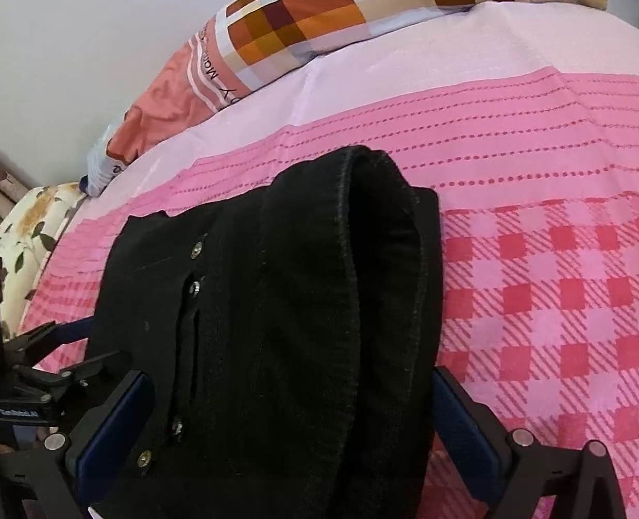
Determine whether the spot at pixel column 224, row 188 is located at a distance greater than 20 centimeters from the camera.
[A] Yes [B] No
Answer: A
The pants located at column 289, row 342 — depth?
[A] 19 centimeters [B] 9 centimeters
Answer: B
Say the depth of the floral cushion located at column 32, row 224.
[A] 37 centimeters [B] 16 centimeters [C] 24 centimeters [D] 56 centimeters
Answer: D
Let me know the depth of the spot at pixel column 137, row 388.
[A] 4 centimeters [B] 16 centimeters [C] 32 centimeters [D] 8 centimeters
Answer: D
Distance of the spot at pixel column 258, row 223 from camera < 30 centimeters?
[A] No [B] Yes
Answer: B
